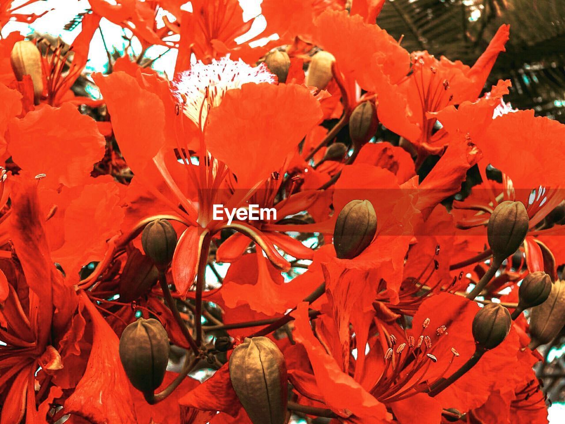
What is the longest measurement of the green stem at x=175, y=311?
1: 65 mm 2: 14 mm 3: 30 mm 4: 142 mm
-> 3
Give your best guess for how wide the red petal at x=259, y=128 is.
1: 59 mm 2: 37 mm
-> 2
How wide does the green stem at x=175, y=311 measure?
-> 2 mm
